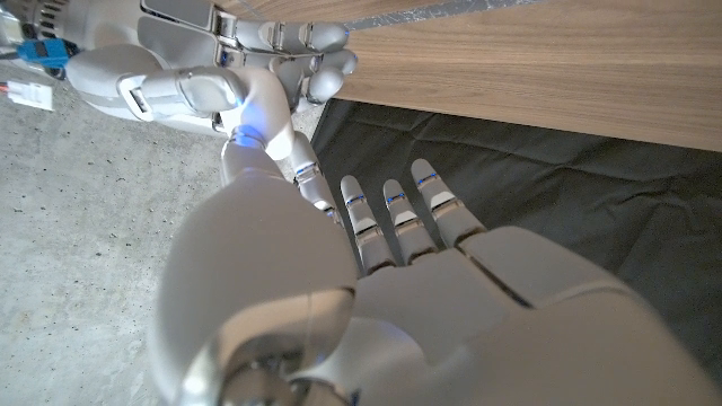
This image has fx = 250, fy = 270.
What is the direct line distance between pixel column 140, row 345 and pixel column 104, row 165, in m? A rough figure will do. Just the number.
0.51

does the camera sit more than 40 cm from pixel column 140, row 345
yes

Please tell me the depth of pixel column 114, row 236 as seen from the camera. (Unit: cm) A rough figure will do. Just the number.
63

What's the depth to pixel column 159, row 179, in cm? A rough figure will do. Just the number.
66

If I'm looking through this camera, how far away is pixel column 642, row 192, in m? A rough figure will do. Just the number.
0.35

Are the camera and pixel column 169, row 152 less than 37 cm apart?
no

